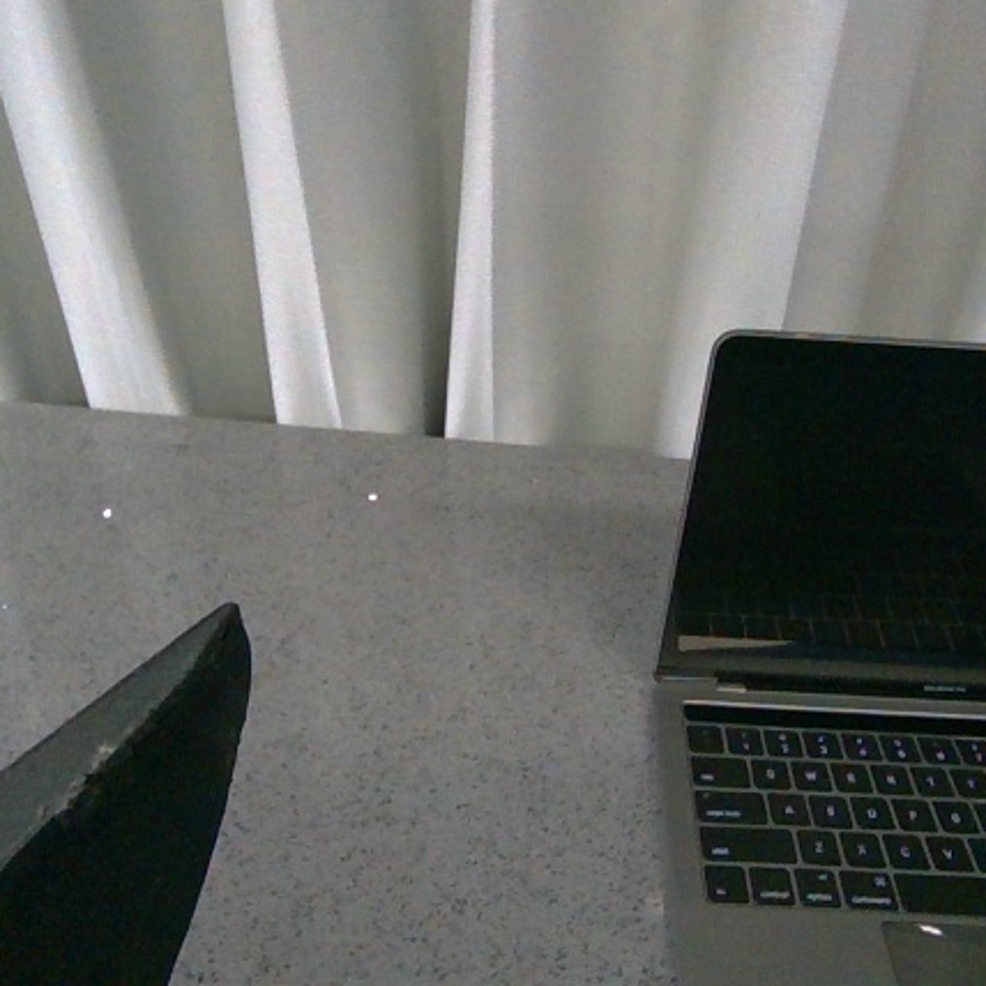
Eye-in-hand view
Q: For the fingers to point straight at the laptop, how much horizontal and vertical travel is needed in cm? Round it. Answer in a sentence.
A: Shift 13 centimetres right and 28 centimetres down.
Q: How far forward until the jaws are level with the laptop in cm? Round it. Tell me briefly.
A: Estimated 19 centimetres.
